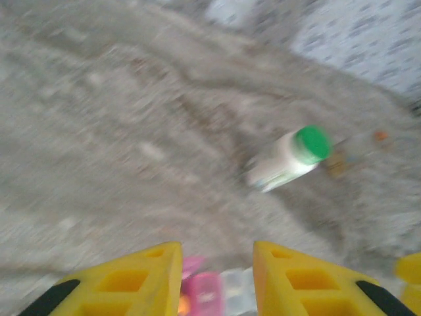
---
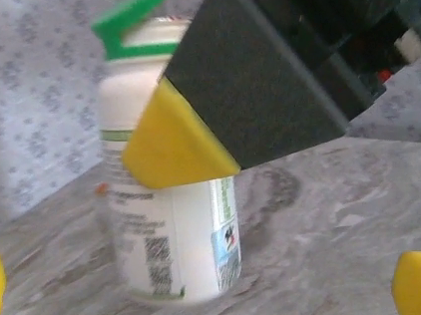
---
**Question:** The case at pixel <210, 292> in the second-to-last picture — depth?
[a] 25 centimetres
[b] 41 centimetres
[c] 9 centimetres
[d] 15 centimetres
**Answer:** [a] 25 centimetres

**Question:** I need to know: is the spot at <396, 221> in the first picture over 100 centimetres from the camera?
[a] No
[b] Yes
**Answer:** [a] No

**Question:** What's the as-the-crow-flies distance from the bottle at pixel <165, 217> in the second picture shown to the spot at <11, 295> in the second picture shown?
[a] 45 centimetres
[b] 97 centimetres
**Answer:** [a] 45 centimetres

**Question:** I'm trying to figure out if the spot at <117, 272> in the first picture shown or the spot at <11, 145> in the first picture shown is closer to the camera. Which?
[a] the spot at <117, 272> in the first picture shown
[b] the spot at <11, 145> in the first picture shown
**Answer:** [a] the spot at <117, 272> in the first picture shown

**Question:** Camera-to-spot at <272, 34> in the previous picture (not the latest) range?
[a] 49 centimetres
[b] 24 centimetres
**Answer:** [a] 49 centimetres

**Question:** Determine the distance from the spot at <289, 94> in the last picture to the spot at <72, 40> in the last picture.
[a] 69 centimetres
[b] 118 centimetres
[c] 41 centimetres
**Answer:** [a] 69 centimetres

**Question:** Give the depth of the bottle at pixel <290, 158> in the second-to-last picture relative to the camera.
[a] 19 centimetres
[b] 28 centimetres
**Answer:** [b] 28 centimetres

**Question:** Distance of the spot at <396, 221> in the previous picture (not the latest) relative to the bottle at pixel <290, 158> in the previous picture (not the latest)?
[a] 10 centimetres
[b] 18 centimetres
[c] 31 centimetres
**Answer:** [c] 31 centimetres

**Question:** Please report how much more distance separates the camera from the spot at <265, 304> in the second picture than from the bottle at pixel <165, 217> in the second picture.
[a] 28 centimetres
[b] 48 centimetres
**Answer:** [a] 28 centimetres

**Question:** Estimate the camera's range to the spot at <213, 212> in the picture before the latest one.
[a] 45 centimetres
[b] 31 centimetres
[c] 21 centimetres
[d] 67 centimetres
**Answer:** [b] 31 centimetres

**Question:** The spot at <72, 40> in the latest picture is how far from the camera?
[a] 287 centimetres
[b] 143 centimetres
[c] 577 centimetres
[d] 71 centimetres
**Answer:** [d] 71 centimetres

